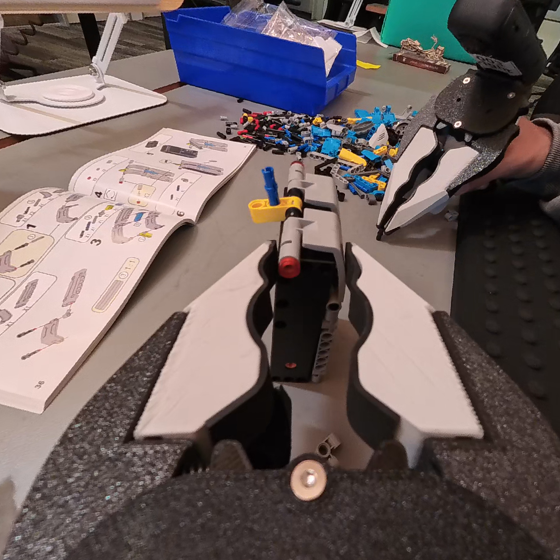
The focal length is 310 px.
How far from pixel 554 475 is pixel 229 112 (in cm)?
57.1

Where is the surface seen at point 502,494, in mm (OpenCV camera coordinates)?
(38, 36, 50)

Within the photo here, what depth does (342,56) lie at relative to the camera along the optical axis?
61.5 centimetres

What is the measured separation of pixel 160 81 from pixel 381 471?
0.701 m

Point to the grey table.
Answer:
(222, 265)

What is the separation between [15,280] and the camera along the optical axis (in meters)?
0.239

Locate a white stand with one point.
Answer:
[56, 95]

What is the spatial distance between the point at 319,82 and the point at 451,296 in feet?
1.337

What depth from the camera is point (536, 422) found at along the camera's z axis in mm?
59

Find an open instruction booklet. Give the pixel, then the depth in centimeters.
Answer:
[79,245], 25.5 centimeters

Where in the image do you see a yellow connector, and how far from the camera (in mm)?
[269, 207], 140 mm

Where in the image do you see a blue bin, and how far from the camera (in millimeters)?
(262, 63), 507 millimeters

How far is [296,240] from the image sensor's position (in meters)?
0.122

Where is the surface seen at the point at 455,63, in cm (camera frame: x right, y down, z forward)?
(67.5, -81.7, 109.8)

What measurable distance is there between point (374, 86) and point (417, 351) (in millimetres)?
842

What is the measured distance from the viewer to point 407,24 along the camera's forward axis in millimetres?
1131

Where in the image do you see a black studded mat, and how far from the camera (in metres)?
(526, 306), 0.222 metres

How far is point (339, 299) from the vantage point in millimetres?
137

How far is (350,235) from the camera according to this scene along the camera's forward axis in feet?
1.015

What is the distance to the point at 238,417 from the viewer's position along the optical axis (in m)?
0.069
